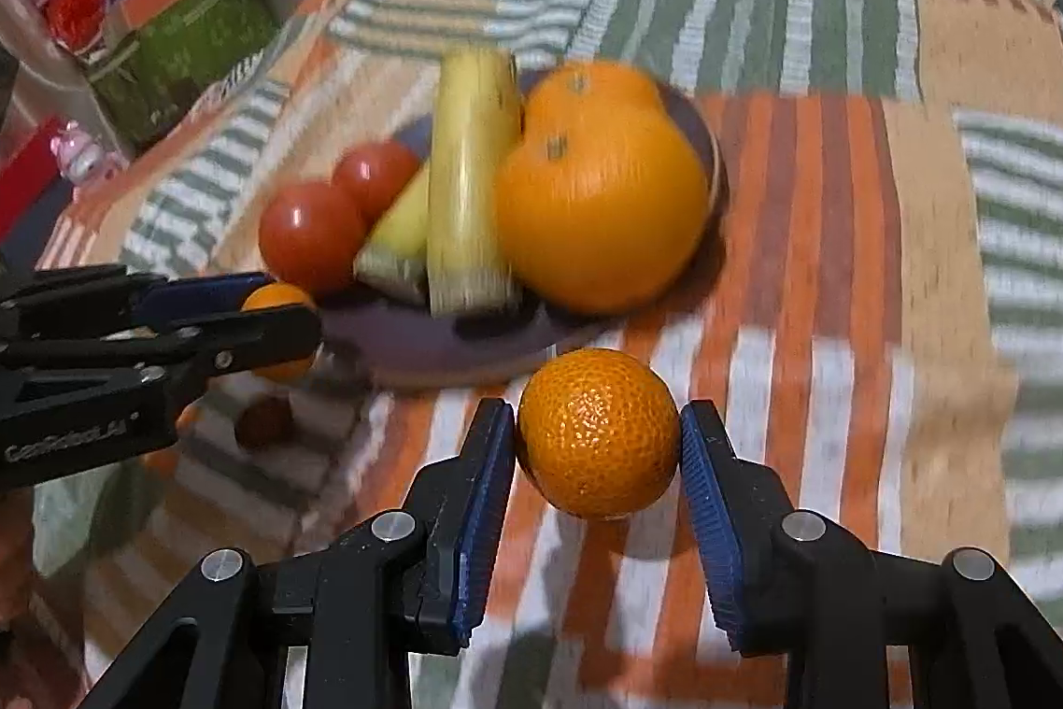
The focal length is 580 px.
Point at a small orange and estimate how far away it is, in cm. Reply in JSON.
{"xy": [600, 428], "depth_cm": 10.4}
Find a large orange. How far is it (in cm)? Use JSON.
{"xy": [600, 205], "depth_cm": 15.5}
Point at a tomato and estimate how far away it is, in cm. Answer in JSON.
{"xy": [315, 230], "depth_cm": 21.1}
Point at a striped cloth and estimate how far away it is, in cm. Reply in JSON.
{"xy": [953, 314], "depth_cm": 16.7}
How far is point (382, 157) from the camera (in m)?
0.244
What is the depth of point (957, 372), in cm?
14.3
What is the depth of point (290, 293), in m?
0.185
